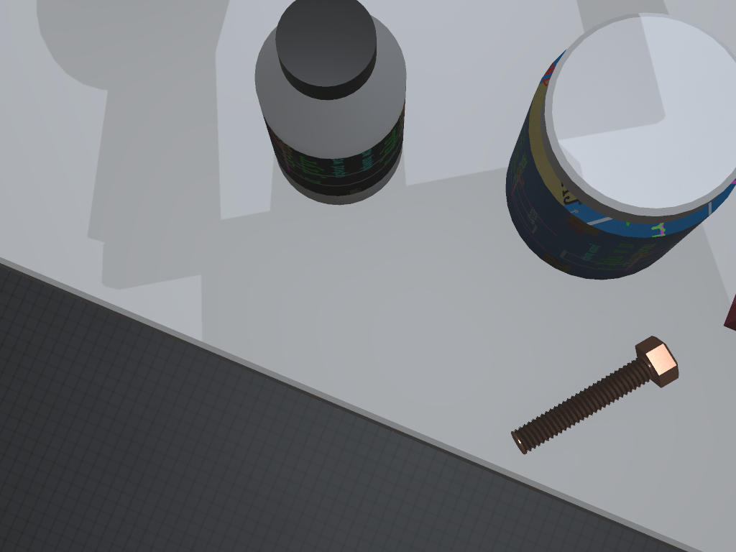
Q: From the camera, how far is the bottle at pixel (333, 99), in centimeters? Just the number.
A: 39.1
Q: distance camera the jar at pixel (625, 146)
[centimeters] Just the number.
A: 38.4
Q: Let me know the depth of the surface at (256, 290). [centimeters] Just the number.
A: 48.3
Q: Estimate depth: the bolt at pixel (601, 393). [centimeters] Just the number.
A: 46.2
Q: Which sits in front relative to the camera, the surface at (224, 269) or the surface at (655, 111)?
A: surface at (655, 111)
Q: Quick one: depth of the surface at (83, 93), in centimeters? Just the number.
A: 49.7
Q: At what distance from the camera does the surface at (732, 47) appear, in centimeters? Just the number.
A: 49.7
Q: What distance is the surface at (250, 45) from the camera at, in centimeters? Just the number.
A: 49.9
